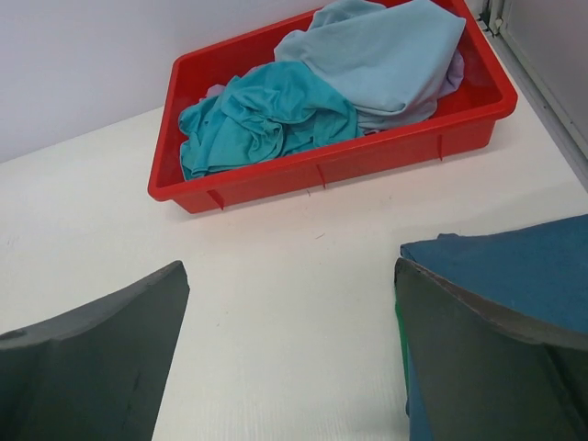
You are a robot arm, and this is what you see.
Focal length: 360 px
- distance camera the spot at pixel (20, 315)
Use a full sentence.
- From where the picture was taken, the spot at pixel (20, 315) is about 525 millimeters away.
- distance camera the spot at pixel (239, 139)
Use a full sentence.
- From where the picture was taken, the spot at pixel (239, 139) is about 494 millimeters away.
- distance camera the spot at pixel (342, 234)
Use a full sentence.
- From where the picture was taken, the spot at pixel (342, 234) is about 443 millimeters away.
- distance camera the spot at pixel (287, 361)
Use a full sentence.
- From where the picture was taken, the spot at pixel (287, 361) is about 385 millimeters away.
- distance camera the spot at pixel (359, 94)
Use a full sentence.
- From where the picture was taken, the spot at pixel (359, 94) is about 451 millimeters away.
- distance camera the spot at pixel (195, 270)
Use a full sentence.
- From where the picture was taken, the spot at pixel (195, 270) is about 476 millimeters away.
